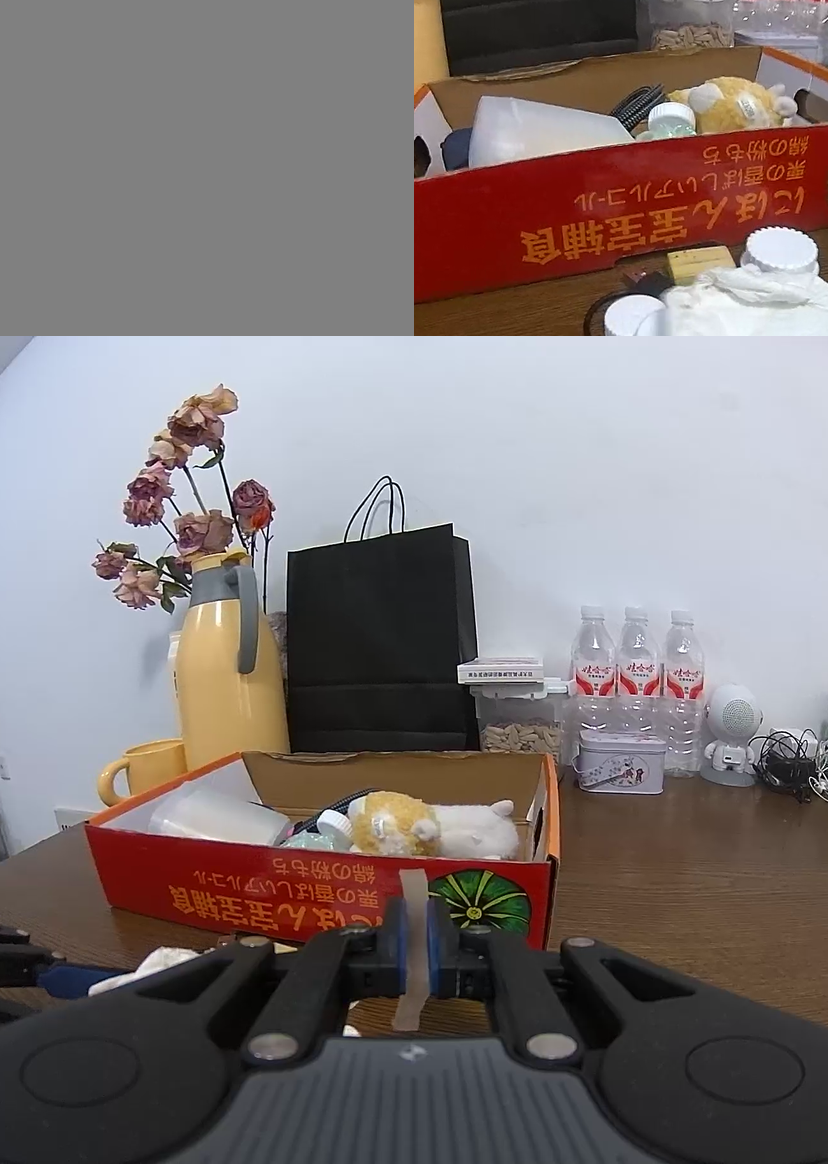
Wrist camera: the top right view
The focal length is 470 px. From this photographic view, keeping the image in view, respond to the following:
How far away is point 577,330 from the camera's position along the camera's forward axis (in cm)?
20.5

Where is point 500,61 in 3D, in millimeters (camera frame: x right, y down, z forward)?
(-152, -133, 560)

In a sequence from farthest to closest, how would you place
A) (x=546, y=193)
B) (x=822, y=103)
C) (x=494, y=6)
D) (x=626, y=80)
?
(x=494, y=6) > (x=626, y=80) > (x=822, y=103) > (x=546, y=193)

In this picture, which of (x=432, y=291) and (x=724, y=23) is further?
(x=724, y=23)

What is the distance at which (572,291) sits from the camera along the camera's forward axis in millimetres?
230

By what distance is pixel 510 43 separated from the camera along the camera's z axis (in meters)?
0.554

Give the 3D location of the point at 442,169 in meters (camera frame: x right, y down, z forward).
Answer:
(-0.142, -0.002, 0.352)

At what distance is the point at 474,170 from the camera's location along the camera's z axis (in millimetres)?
202

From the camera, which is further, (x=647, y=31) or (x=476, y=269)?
(x=647, y=31)

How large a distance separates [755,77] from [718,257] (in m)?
0.279

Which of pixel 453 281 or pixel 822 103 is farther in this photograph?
pixel 822 103

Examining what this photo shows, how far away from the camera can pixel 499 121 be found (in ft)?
0.747

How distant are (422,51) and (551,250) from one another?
29.8 cm

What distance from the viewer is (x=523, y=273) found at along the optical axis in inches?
9.19

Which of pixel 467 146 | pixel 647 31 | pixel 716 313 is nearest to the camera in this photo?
pixel 716 313

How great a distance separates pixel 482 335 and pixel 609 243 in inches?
3.09

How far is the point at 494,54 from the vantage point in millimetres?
556

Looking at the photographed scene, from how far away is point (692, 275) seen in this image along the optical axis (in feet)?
0.710

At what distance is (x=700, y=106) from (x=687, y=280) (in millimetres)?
113

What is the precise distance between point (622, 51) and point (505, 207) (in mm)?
396

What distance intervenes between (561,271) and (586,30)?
39.0 cm

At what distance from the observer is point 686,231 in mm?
241

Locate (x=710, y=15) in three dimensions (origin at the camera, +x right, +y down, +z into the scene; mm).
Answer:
(105, -193, 557)
